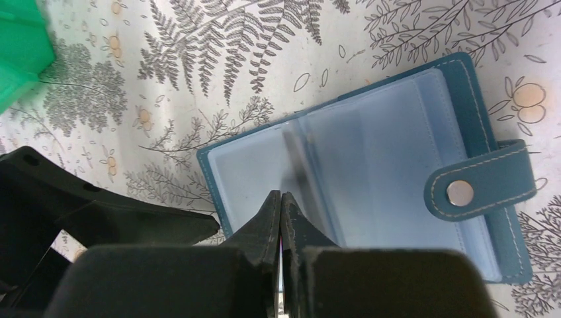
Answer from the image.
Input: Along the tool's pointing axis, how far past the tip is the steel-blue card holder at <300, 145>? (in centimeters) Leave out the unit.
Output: 2.5
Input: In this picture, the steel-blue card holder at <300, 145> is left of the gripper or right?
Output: right
